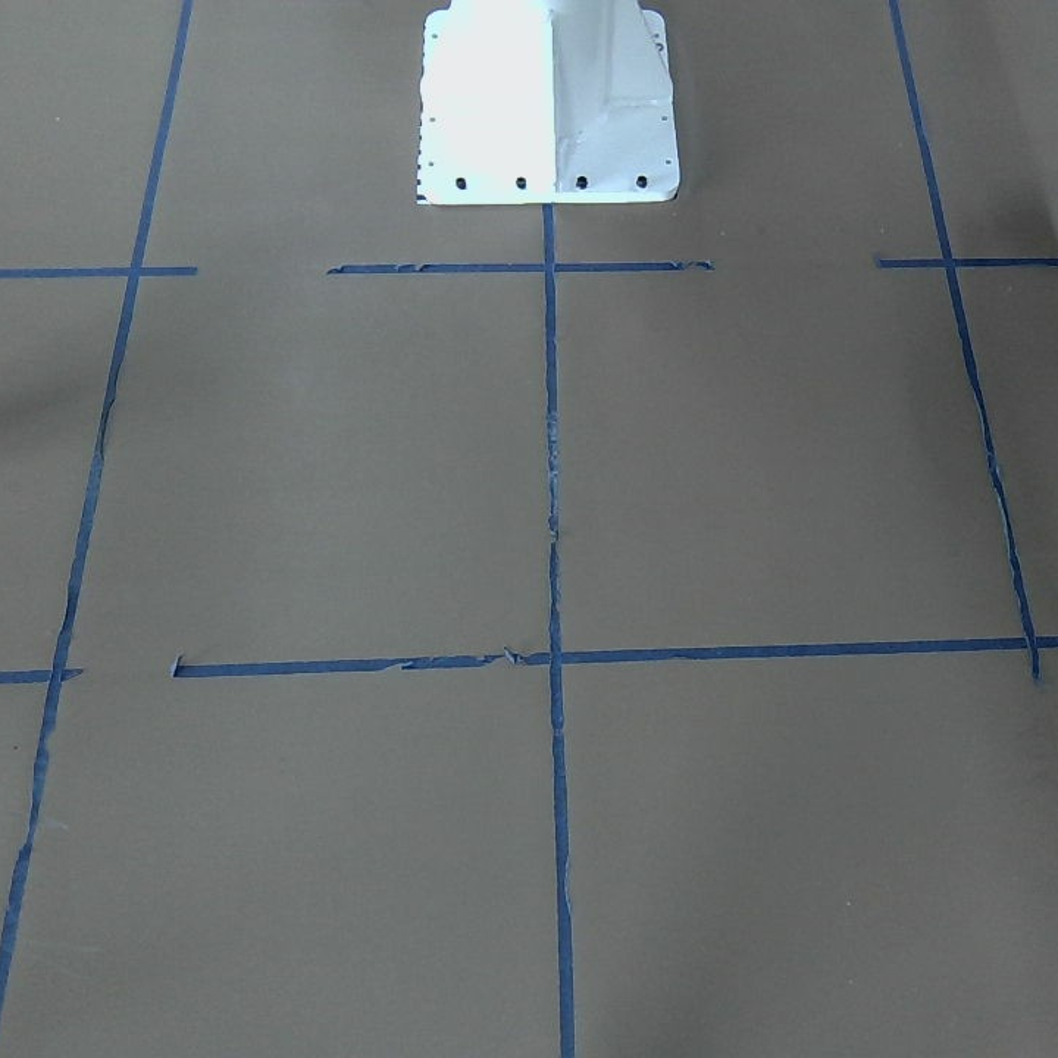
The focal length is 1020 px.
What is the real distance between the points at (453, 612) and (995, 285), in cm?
62.2
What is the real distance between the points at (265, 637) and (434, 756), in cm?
17.2
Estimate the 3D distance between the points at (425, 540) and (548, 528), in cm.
10.6
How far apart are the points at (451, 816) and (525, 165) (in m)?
0.637
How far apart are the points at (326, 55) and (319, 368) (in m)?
0.398
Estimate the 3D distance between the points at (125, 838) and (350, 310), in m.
0.497
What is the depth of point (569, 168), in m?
1.025
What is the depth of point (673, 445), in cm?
91.9
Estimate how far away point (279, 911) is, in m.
0.749
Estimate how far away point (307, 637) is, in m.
0.836
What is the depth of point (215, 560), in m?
0.854
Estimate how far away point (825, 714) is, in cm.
82.0
